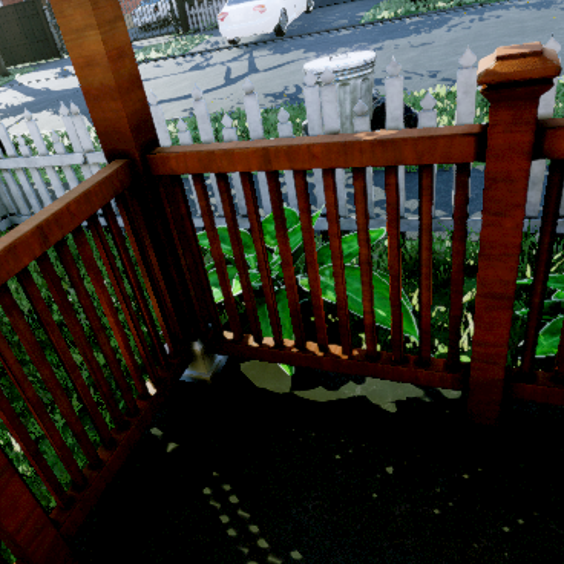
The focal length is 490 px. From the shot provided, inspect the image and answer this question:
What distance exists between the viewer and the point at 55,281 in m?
1.24

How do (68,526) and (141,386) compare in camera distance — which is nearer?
(68,526)

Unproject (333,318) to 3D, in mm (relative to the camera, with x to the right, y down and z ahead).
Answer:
(267, 199, 2788)

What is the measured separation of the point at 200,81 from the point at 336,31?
4.55m

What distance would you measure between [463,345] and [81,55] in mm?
2106

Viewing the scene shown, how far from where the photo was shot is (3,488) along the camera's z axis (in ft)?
3.57

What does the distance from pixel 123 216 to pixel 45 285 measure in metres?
2.57

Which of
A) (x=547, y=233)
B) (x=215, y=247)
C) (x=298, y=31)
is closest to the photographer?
(x=547, y=233)

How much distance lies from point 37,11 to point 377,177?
22.0 meters

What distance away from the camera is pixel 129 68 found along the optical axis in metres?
1.39

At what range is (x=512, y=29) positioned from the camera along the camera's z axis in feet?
30.0

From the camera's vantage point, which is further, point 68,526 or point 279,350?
point 279,350

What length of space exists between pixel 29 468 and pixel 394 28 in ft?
39.9

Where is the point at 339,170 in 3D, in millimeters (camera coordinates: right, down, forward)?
(352, -725, 3260)

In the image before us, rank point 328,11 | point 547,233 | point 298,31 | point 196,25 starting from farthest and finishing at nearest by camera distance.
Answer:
point 196,25 > point 328,11 > point 298,31 > point 547,233

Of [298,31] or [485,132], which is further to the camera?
[298,31]

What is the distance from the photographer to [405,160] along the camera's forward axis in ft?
4.09

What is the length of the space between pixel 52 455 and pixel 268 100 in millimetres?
7171

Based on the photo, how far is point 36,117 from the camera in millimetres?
10898

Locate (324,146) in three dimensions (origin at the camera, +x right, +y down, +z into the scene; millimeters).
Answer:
(100, -351, 1288)

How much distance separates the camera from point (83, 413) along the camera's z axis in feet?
8.02

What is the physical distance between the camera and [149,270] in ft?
5.33

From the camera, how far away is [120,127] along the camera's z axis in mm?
1419
